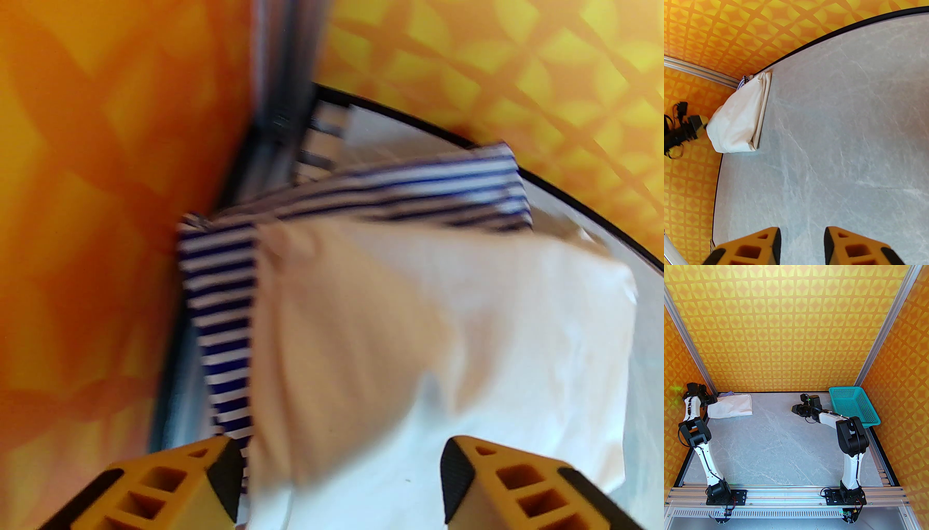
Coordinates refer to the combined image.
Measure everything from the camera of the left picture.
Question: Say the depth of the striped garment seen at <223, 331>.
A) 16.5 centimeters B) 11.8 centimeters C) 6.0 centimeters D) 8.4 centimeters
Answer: A

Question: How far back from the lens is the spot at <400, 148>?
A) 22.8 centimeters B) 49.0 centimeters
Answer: A

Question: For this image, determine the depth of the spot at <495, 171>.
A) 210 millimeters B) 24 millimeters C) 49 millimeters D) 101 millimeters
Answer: A

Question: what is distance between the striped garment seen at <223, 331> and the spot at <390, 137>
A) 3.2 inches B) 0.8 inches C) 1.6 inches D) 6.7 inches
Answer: D

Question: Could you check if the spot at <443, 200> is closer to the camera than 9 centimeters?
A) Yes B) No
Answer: B

